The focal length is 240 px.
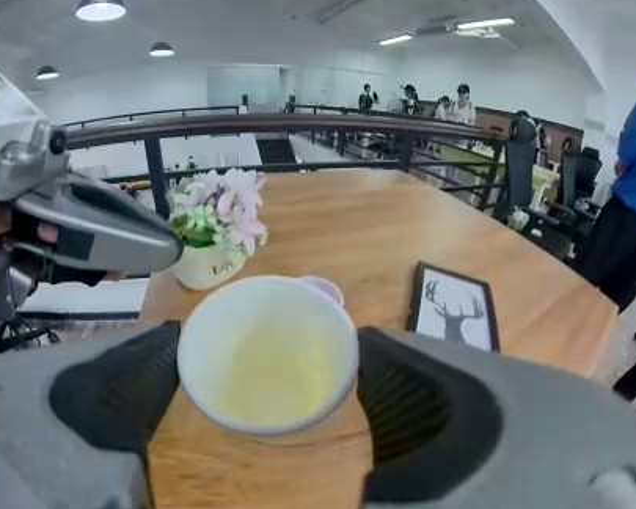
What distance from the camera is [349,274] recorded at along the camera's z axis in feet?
1.507

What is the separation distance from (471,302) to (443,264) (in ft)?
0.399

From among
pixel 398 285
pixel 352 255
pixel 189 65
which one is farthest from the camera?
pixel 189 65

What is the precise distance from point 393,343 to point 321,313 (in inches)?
1.42

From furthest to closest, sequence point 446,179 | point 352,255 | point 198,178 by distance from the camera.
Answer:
point 446,179
point 352,255
point 198,178

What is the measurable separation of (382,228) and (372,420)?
0.573 m

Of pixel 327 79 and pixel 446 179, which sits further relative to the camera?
pixel 327 79

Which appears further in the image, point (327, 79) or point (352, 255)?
point (327, 79)

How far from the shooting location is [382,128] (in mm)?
1103

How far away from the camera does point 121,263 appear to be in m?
0.113

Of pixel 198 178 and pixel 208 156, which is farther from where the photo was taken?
pixel 208 156

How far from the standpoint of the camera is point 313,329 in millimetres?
102

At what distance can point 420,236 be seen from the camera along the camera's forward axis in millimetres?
612

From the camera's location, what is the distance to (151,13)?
245.1 centimetres

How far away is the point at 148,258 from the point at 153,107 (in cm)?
634.4

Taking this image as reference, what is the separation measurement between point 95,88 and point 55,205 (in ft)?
21.728

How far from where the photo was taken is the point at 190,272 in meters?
0.342

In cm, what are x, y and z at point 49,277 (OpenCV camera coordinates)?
(-21.1, 3.1, 11.9)

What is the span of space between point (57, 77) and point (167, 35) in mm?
2887

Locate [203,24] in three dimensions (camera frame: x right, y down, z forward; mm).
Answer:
(-2215, -4865, 3182)

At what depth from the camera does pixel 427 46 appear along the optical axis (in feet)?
14.979

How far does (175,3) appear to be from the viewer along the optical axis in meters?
2.531

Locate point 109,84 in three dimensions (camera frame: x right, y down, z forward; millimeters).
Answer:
(-4551, -3718, 3101)
